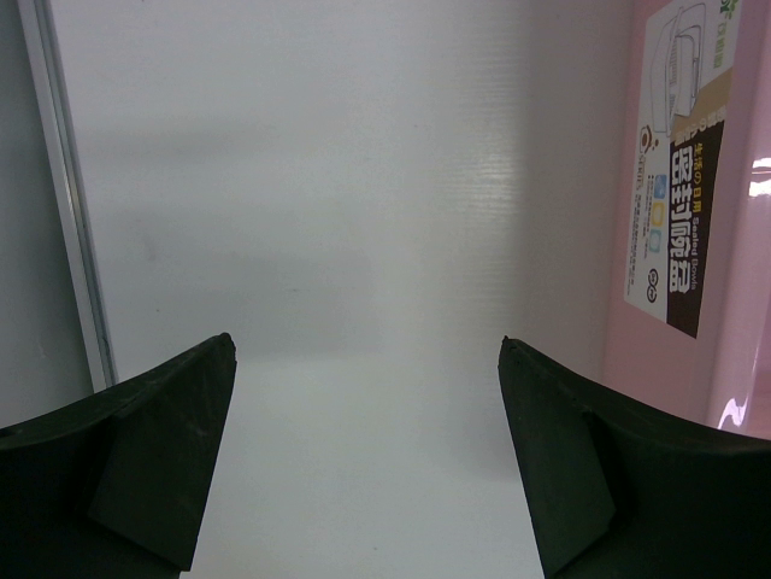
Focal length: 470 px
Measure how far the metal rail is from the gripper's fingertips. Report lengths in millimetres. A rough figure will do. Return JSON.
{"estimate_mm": 260}

